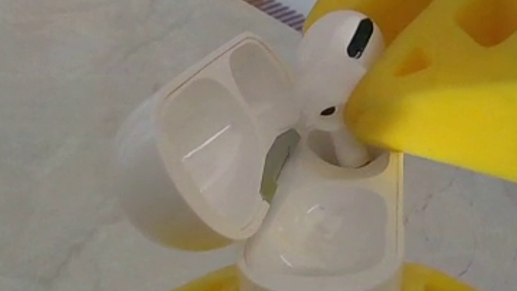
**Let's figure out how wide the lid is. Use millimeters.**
21 mm

